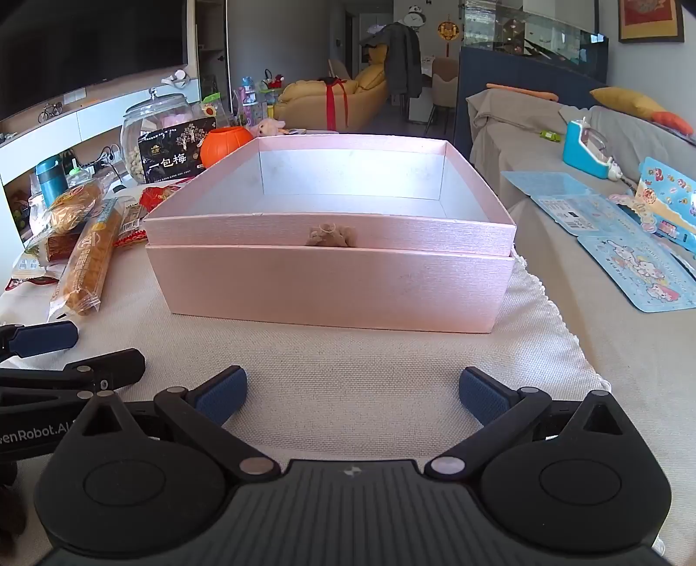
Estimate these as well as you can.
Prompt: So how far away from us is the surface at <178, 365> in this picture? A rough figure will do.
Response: 0.15 metres

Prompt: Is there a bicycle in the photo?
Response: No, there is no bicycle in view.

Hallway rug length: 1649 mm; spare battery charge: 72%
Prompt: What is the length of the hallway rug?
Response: 1649 mm

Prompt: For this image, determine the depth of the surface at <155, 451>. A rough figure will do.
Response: 0.05 metres

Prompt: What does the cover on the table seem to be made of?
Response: Woven fabric

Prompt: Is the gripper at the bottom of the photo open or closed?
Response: The gripper is open.

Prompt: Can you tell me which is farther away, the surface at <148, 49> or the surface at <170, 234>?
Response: the surface at <148, 49>

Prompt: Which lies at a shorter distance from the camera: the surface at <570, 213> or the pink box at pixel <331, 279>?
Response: the pink box at pixel <331, 279>

